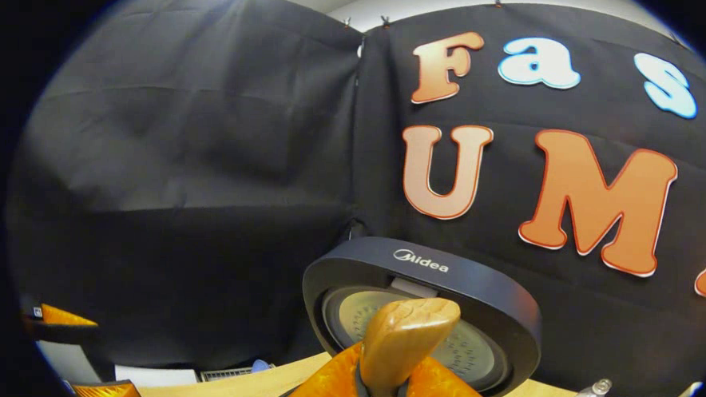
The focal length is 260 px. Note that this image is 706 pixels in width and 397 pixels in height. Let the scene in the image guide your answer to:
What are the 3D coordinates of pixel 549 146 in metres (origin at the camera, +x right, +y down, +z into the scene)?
(0.440, -0.153, 0.449)

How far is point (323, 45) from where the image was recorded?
86.9 centimetres

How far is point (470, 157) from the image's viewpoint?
614 millimetres

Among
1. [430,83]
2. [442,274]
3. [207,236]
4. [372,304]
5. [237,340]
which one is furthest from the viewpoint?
[237,340]

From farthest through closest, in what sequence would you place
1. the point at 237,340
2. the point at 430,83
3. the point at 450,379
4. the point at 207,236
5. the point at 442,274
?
the point at 237,340 → the point at 207,236 → the point at 430,83 → the point at 442,274 → the point at 450,379

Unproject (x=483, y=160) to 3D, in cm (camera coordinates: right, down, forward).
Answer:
(32.4, -11.8, 58.3)

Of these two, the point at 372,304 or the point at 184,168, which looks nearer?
the point at 372,304

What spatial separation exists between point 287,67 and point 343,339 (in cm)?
99.8

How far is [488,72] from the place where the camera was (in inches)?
22.28

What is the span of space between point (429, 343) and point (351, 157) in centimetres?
92.2

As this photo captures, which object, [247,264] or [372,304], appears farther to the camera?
[247,264]

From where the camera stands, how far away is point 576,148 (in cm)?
39.9

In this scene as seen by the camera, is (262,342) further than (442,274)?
Yes

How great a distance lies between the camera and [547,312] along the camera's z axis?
0.41 meters

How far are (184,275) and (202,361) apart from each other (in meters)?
0.45

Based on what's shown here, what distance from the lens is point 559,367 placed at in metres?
0.33

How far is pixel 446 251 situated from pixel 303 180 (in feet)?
1.81

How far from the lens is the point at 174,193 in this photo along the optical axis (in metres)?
0.75

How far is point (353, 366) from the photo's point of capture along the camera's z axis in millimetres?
96

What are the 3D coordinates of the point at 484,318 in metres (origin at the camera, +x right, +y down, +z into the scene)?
(0.070, 0.072, 0.110)

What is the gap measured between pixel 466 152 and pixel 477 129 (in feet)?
0.25

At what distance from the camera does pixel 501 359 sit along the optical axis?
0.405ft

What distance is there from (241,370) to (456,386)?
4.417 ft
